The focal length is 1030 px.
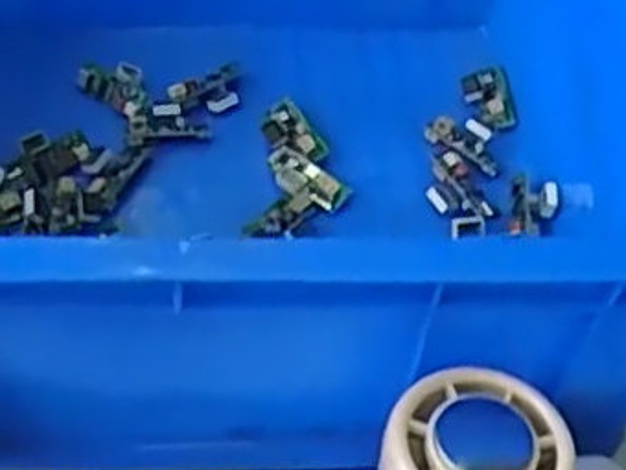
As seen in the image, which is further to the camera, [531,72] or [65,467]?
[531,72]

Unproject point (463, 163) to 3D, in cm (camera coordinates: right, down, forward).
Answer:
(6.5, -3.1, 46.1)

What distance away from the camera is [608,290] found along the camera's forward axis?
11.82 inches

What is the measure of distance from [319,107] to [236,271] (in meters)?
0.219

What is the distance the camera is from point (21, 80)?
1.703ft

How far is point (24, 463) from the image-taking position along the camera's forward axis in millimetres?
361

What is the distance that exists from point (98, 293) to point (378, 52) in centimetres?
26.0

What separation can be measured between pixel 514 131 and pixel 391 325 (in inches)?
7.79

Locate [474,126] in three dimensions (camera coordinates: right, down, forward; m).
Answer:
(0.072, -0.049, 0.475)

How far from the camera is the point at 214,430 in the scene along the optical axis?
1.212ft

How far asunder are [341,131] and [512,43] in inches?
3.62

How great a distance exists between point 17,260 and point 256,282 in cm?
6.4

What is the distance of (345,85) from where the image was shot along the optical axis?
1.604ft

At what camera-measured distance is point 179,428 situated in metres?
0.367

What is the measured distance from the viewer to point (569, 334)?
32.0 cm

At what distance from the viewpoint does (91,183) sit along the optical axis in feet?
1.433

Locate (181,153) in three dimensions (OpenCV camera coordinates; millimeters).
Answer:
(-58, -36, 453)

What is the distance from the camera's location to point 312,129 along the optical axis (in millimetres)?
465

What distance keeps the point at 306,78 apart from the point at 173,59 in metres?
0.076
